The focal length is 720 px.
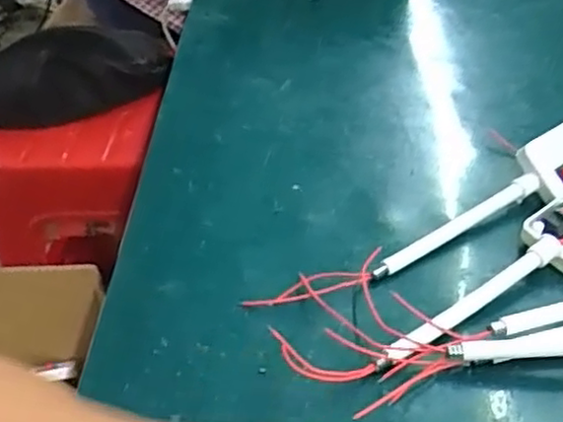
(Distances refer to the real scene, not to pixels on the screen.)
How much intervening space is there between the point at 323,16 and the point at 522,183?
0.886 feet

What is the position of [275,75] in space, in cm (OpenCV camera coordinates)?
(-0.4, -9.7, 51.1)

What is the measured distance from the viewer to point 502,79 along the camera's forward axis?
49.3 cm

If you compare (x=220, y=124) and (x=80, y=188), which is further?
(x=80, y=188)

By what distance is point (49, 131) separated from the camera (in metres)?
0.912

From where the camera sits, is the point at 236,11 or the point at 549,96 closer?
the point at 549,96

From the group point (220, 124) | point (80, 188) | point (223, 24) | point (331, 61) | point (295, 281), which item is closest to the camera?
point (295, 281)

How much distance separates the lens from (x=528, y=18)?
53.5cm

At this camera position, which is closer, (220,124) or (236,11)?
(220,124)

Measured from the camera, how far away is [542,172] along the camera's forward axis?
0.388 m

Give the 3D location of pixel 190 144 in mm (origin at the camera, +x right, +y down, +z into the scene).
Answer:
(-58, -42, 457)

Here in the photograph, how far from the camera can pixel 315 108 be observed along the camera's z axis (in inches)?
18.93

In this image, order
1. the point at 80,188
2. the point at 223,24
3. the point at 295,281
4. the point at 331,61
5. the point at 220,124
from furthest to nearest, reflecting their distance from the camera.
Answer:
the point at 80,188 → the point at 223,24 → the point at 331,61 → the point at 220,124 → the point at 295,281

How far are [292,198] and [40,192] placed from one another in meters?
0.544

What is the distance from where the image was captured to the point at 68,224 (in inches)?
34.96

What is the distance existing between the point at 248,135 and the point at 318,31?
142 mm

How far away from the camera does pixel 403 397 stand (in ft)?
0.987

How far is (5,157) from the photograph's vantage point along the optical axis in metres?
0.855

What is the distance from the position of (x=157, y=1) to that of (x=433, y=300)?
34.53 inches

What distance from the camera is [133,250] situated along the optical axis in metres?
0.382

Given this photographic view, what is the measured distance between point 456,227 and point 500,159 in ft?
0.277

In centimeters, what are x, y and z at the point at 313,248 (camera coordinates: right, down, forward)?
(1.6, 2.0, 37.4)

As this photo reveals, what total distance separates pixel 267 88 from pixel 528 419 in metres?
0.294
